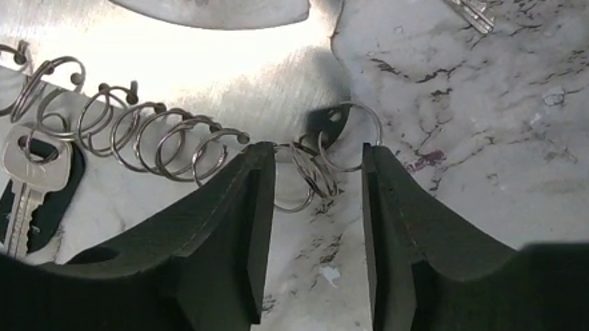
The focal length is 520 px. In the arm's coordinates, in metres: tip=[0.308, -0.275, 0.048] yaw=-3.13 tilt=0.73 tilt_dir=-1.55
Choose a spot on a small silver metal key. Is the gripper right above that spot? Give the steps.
Small silver metal key: at (36, 178)
Where the gripper would land: (322, 131)
Gap right in the picture ~ -0.103 m
Gap up in the picture ~ -0.018 m
Picture right, in the arm's axes = (cos(yaw), sin(yaw)) = (cos(-3.13), sin(-3.13)) = (-1.000, -0.012)
Picture up, in the arm's axes = (-sin(yaw), cos(yaw)) = (0.012, -1.000)
Move = gap right * picture right + gap up * picture up = -0.103 * (-1.000, -0.012) + (-0.018) * (0.012, -1.000) = (0.103, 0.019) m
Goal = tip + move = (0.308, -0.275) + (0.103, 0.019) = (0.411, -0.256) m
Length of the move = sqrt(0.103**2 + 0.019**2) = 0.105 m
Lined up (within 0.02 m)? 0.105 >= 0.02, so no
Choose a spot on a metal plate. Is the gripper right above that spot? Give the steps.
Metal plate: at (271, 83)
Where the gripper would land: (322, 131)
Gap right in the picture ~ -0.018 m
Gap up in the picture ~ 0.017 m
Picture right, in the arm's axes = (cos(yaw), sin(yaw)) = (cos(-3.13), sin(-3.13)) = (-1.000, -0.012)
Picture up, in the arm's axes = (-sin(yaw), cos(yaw)) = (0.012, -1.000)
Move = gap right * picture right + gap up * picture up = -0.018 * (-1.000, -0.012) + 0.017 * (0.012, -1.000) = (0.018, -0.017) m
Goal = tip + move = (0.308, -0.275) + (0.018, -0.017) = (0.326, -0.292) m
Length of the move = sqrt(0.018**2 + (-0.017)**2) = 0.025 m
Lined up (within 0.02 m)? 0.025 >= 0.02, so no
